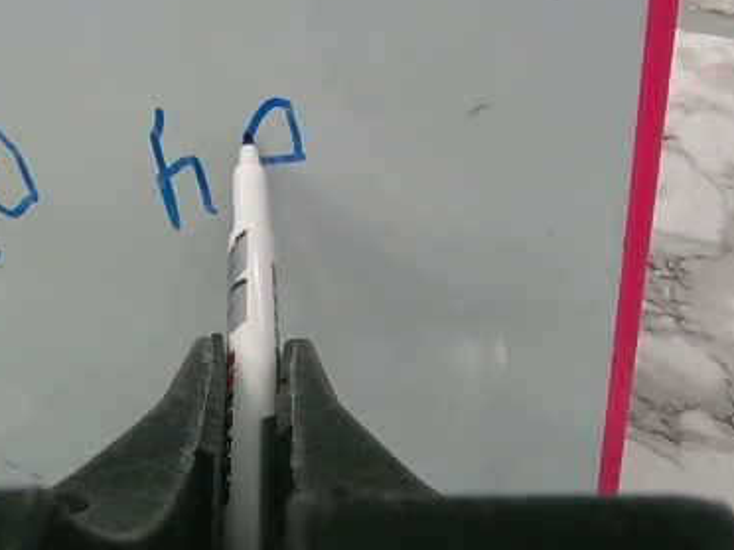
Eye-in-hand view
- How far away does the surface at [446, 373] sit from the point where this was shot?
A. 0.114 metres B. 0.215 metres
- B
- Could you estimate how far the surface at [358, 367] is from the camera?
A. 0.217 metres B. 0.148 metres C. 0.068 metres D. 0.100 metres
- A
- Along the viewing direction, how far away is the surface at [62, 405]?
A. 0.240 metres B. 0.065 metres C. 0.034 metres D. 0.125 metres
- A
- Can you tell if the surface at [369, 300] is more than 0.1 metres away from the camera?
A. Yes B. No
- A
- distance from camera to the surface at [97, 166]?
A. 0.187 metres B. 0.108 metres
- A
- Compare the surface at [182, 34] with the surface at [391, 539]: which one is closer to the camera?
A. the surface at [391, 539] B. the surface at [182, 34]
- A
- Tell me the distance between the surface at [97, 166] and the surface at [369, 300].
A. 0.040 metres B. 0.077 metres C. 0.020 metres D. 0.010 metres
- B
